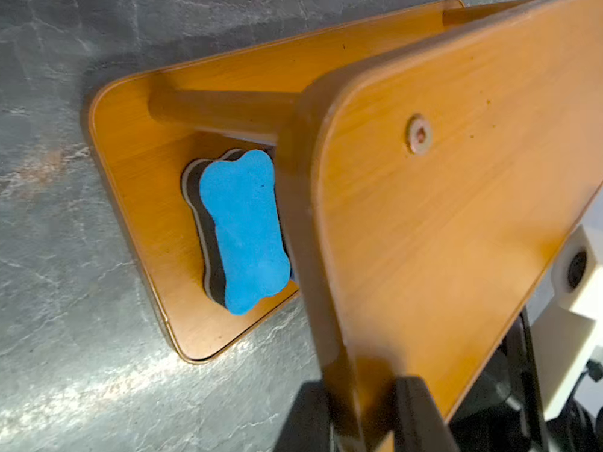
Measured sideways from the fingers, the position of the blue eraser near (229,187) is 5 cm to the left.
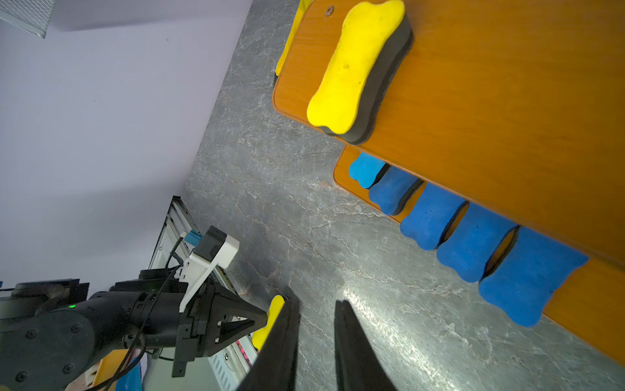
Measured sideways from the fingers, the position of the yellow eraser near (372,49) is 3 cm to the right.
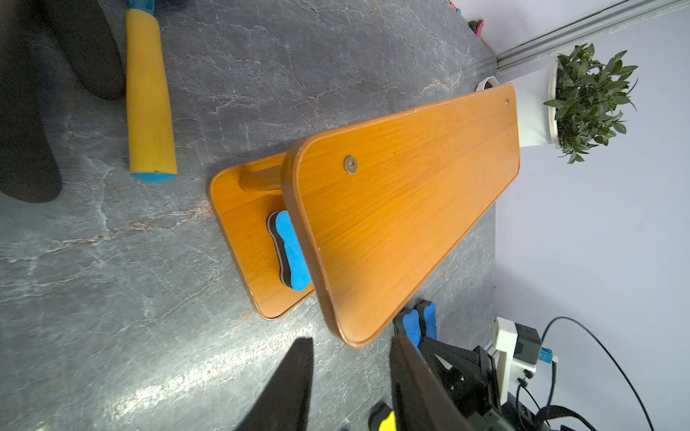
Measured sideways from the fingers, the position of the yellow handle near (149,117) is 13 cm to the left.
